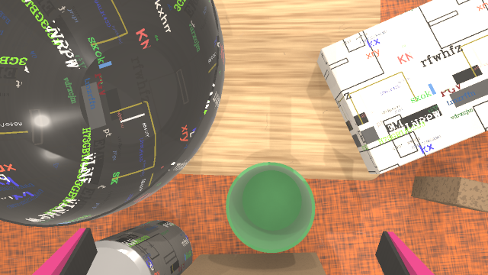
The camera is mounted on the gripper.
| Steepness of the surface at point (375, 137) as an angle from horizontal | 0 deg |
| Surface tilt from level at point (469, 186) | 0 deg |
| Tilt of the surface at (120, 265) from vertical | 90 deg |
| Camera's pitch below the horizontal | 81 deg |
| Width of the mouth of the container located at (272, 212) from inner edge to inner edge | 6.9 cm |
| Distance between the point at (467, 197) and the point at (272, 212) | 16.6 cm |
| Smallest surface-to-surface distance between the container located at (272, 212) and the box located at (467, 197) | 10.1 cm |
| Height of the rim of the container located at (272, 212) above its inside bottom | 6.4 cm |
